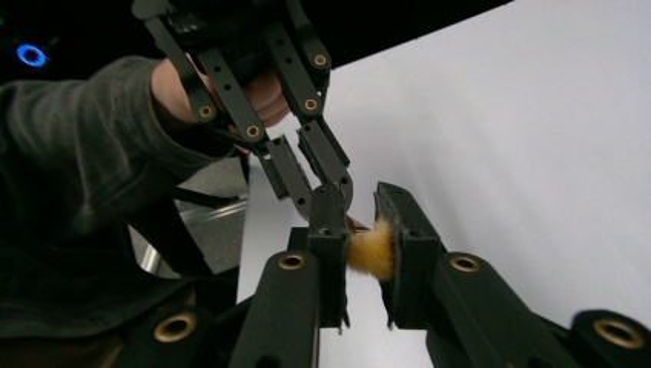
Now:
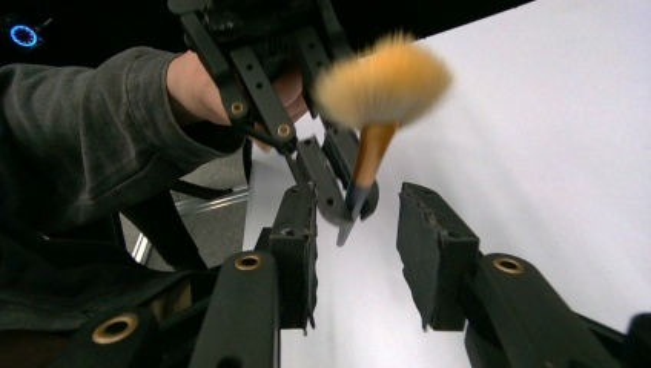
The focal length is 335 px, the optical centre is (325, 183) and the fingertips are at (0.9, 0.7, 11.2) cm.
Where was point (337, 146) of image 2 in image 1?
[308, 143]
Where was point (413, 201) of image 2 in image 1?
[384, 200]
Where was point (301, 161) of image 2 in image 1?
[273, 162]
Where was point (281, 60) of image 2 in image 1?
[256, 59]
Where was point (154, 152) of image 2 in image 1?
[146, 160]
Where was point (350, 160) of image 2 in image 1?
[323, 157]
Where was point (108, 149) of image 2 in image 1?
[102, 158]
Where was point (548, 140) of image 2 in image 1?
[542, 134]
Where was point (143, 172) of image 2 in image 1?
[138, 180]
